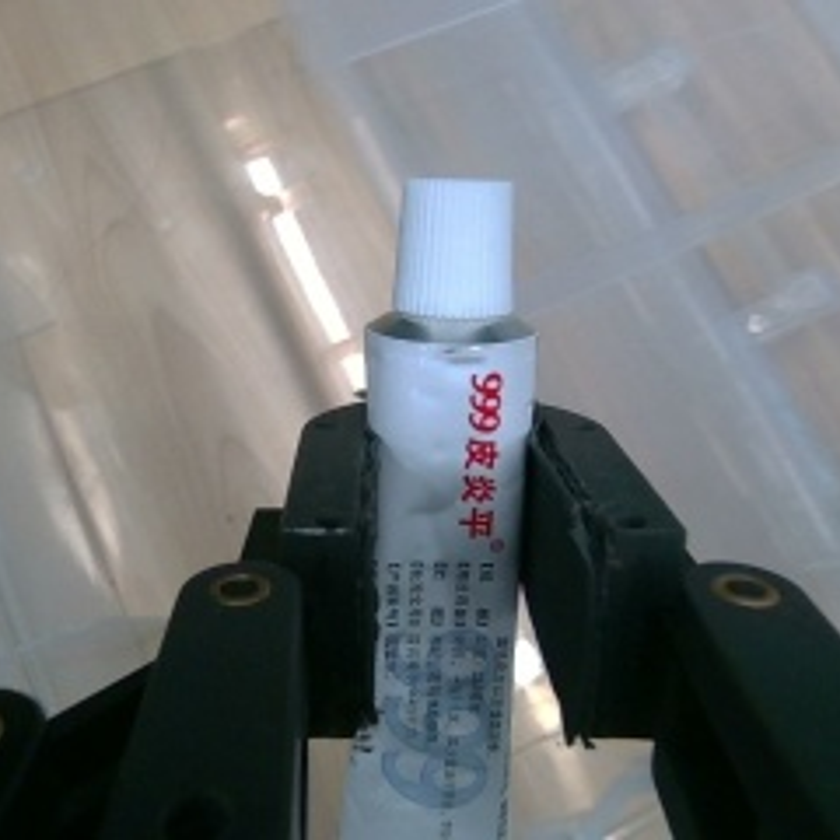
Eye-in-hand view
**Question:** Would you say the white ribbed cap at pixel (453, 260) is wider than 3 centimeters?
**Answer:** no

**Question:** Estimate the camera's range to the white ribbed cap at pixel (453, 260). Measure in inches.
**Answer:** 3.7 inches

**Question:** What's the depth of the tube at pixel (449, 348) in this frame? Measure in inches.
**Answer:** 3.5 inches

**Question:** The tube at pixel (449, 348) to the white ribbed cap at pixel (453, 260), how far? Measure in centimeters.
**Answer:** 1.2 centimeters

